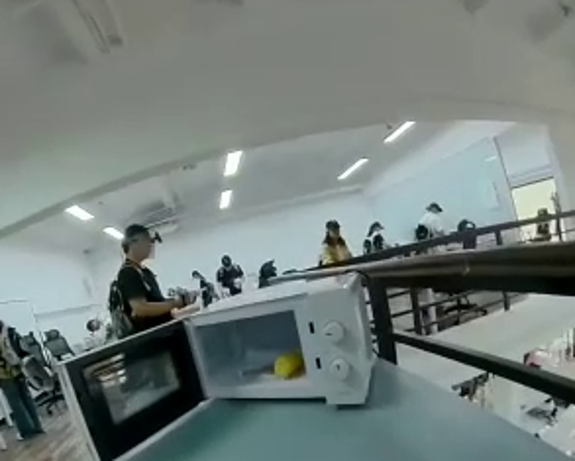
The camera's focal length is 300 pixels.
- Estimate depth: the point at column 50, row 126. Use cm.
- Estimated at 208 cm.
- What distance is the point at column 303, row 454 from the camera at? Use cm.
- The camera is 42 cm from the point at column 303, row 454.
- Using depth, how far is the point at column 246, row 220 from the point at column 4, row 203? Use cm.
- The distance is about 393 cm.
